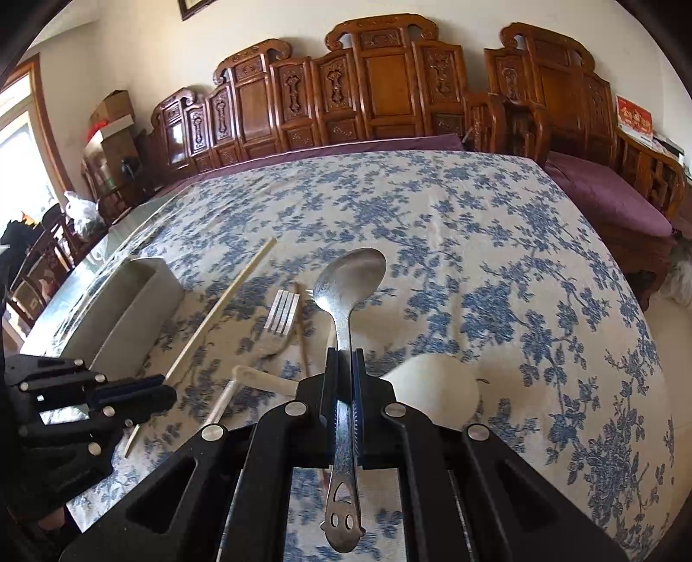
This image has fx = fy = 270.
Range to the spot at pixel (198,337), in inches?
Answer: 9.2 inches
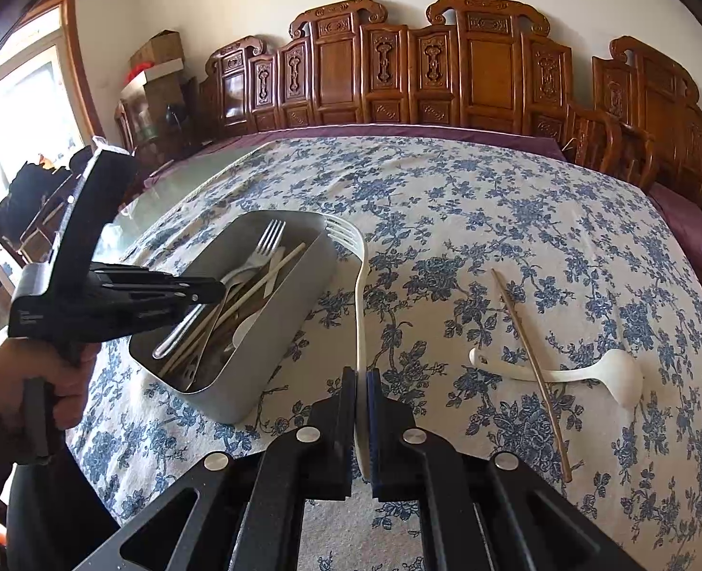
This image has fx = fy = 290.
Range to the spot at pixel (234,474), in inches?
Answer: 2.4 inches
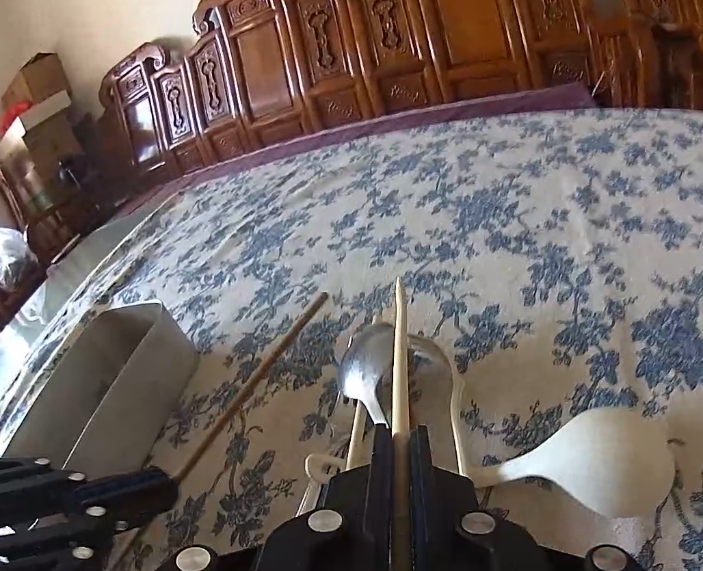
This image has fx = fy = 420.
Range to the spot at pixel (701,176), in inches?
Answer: 11.6 inches
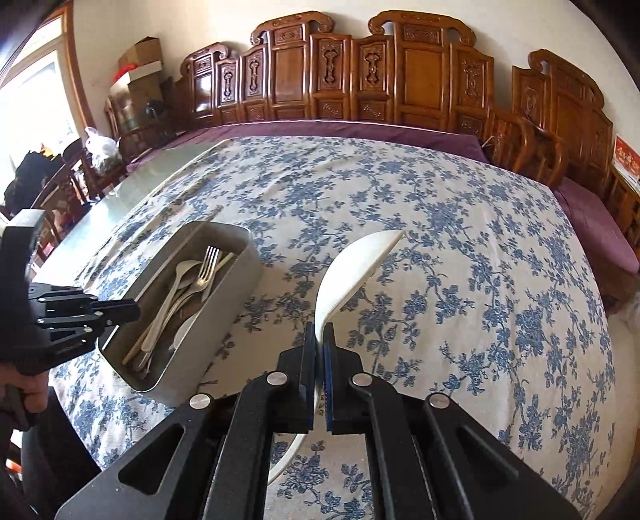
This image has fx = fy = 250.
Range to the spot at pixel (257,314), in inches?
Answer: 10.0 inches
